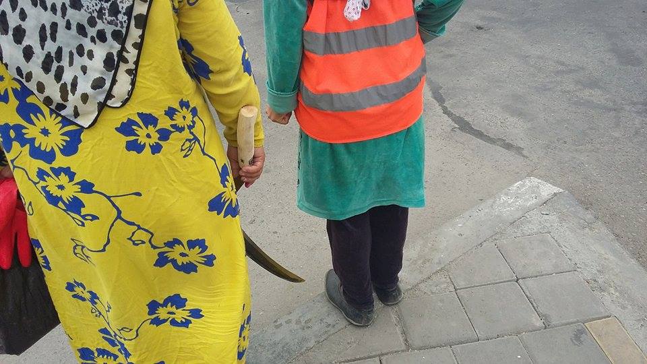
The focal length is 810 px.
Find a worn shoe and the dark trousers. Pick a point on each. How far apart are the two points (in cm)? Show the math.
Worn shoe: pixel (345, 305), depth ≈ 277.3 cm
Dark trousers: pixel (368, 252), depth ≈ 256.6 cm
Offset in the image plane ≈ 21.2 cm
Depth offset = 277.3 - 256.6 = 20.7 cm
Straight-line distance = √(offset in the image plane² + depth offset²) = √(21.2² + 20.7²) = 29.6 cm
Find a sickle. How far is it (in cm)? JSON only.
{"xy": [242, 161], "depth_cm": 213.6}
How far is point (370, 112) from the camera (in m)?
2.190
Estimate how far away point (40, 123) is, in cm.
182.1
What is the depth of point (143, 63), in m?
1.804
